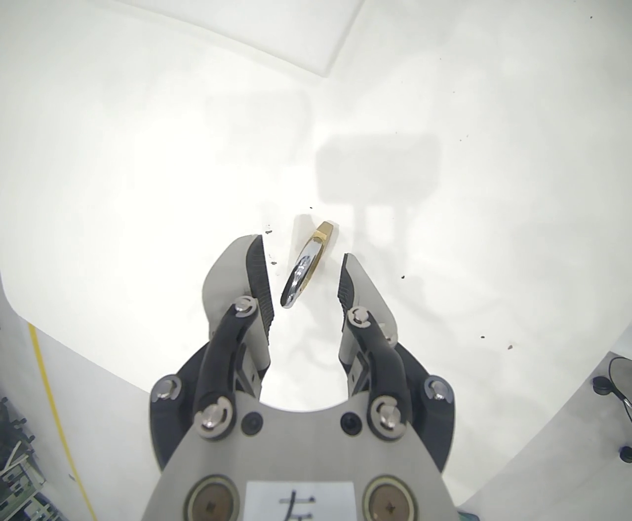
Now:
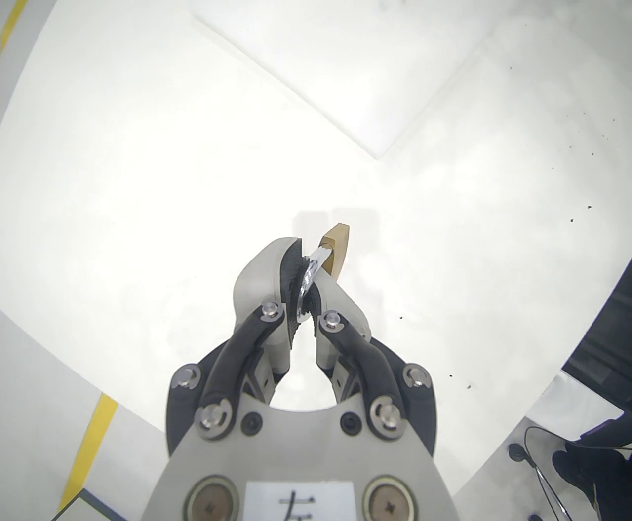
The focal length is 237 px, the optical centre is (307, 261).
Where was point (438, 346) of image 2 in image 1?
[463, 304]
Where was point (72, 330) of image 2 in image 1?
[99, 340]
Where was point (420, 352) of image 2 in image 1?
[440, 315]
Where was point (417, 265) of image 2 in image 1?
[414, 207]
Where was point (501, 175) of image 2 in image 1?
[516, 47]
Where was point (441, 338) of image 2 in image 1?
[465, 294]
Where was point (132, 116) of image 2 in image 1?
[69, 125]
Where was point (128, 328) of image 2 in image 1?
[139, 331]
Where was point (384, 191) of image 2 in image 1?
[348, 118]
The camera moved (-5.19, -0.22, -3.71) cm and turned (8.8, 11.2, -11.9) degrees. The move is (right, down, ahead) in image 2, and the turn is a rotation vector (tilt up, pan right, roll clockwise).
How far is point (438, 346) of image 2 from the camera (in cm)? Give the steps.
In image 1: (463, 304)
Lens distortion: small
Without the rotation = (463, 304) rotated by (-8.8, -11.2, 11.9) degrees = (395, 362)
Disparity in x = 395 - 438 = -43 px
Pixels from centre = 395 - 307 = 88 px
Depth = (focal length * move right - pixels from centre * move ahead) / disparity = (237 * (-5.19) - 88 * (-3.71)) / (-43) = (-1230.03 - (-326.48)) / (-43) = -903.55 / (-43) = 21.0 cm
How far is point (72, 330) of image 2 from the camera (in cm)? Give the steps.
In image 1: (99, 340)
Lens distortion: too large to triangulate
Estimated depth ~ 22.0 cm
